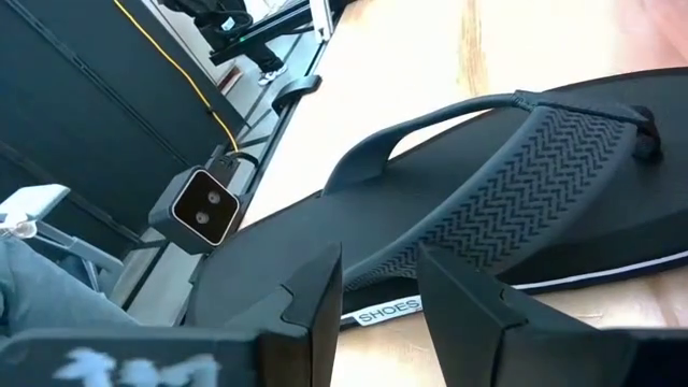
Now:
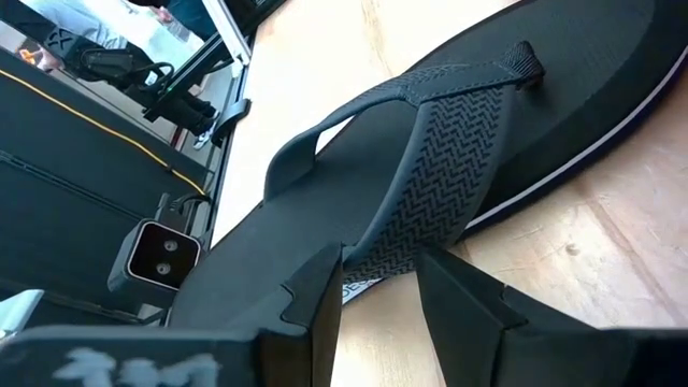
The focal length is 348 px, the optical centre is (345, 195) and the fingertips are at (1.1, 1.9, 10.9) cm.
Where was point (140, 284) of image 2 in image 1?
[178, 226]
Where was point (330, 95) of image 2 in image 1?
[404, 104]
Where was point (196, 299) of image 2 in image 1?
[222, 274]
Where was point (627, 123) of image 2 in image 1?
out of view
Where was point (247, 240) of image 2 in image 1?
[293, 225]
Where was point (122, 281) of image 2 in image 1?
[162, 217]
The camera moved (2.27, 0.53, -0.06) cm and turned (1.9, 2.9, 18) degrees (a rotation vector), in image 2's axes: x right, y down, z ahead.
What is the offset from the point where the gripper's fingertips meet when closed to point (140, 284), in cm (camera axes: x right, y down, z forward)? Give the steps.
Match in image 1: (178, 226)
Lens distortion: small
Without the rotation = (178, 226) rotated by (-1.9, -2.9, -18) degrees = (175, 293)
Disparity in x = 175 − 140 = 35 px
Pixels from centre = 175 − 345 = -170 px
Depth = (focal length × move right − pixels from centre × move ahead) ÷ disparity = (348 × 2.27 − (-170) × (-0.06)) ÷ 35 = (789.96 − 10.2) ÷ 35 = 779.76 ÷ 35 = 22.3 cm
Right of the camera ≈ -13.3 cm
Down from the camera ≈ 5.8 cm
Offset = (right, down, depth) − fingertips = (-13.3, 5.8, 22.3) − (1.1, 1.9, 10.9) = (-14.4, 3.9, 11.4) cm
Between the fingers? no
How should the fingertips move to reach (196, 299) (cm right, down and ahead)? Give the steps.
Match in image 1: (222, 274)
Lens distortion: small
Without the rotation = (222, 274) rotated by (-1.9, -2.9, -18) degrees = (234, 326)
Disparity in x = 234 − 196 = 38 px
Pixels from centre = 234 − 345 = -111 px
Depth = (focal length × move right − pixels from centre × move ahead) ÷ disparity = (348 × 2.27 − (-111) × (-0.06)) ÷ 38 = (789.96 − 6.66) ÷ 38 = 783.3 ÷ 38 = 20.6 cm
Right of the camera = (x − centre x) × depth ÷ focal length = (196 − 345) × 20.6 ÷ 348 = -8.8 cm
Down from the camera = (y − centre y) × depth ÷ focal length = (299 − 195) × 20.6 ÷ 348 = 6.2 cm
Offset = (right, down, depth) − fingertips = (-8.8, 6.2, 20.6) − (1.1, 1.9, 10.9) = (-9.9, 4.3, 9.7) cm
Between the fingers? no
